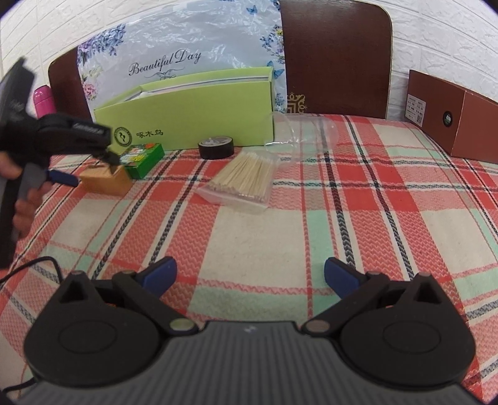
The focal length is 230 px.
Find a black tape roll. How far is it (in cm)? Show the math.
Location: (216, 146)
Endpoints: (198, 150), (233, 146)
Size in the image = √((233 - 198)² + (150 - 146)²) = 35 px
True size ≈ 4.5 cm
Distance from the camera = focal length · true size / size in the image = 230 · 4.5 / 35 = 29.6 cm
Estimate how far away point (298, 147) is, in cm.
30.0
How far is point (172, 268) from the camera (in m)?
0.124
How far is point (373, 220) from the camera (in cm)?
19.0
